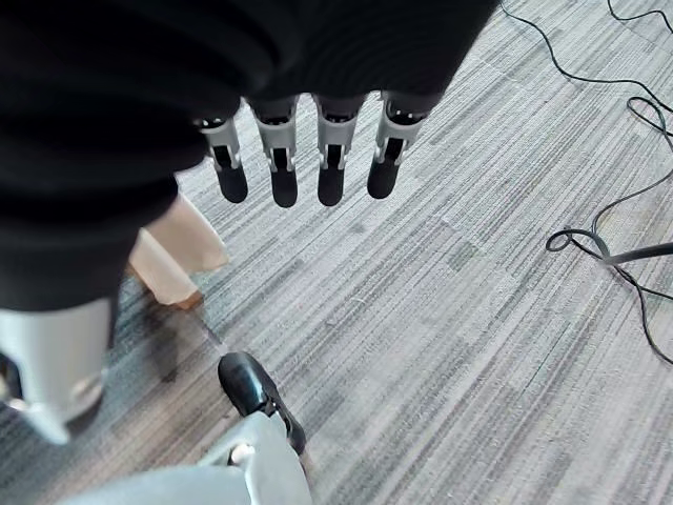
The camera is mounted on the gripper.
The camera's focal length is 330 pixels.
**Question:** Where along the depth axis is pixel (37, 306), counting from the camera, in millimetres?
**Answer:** approx. 143 mm

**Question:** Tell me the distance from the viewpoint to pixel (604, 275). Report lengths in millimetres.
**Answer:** approx. 685 mm

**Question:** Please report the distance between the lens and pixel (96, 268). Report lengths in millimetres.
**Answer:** approx. 136 mm

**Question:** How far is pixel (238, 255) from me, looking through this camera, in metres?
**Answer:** approx. 0.652 m

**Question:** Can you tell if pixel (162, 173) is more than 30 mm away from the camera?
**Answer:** yes

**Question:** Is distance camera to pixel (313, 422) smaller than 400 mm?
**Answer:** no

